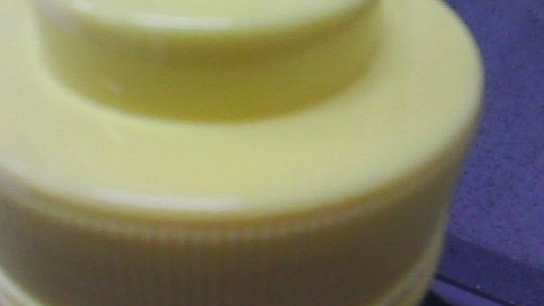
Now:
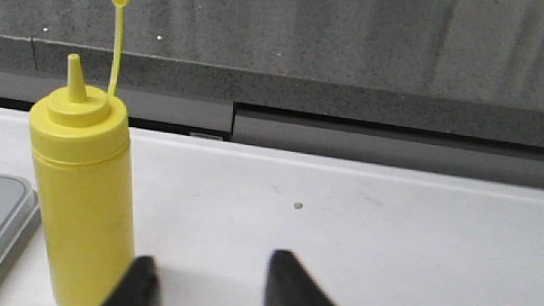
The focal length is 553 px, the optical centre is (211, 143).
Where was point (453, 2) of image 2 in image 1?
out of view
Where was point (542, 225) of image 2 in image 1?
out of view
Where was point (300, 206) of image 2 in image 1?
out of view
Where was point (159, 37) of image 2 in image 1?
hidden
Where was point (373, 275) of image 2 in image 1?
out of view
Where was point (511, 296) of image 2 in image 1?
out of view
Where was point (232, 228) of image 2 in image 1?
out of view
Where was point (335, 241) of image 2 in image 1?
out of view
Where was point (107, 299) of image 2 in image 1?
on the gripper
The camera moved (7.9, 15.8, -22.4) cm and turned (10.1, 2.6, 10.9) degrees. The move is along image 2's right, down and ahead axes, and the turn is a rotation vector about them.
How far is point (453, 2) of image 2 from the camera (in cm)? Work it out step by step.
Match in image 1: out of view, so can't triangulate
Estimated depth: about 77.5 cm
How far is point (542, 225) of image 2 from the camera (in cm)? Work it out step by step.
Match in image 1: out of view, so can't triangulate
Estimated depth: about 52.9 cm
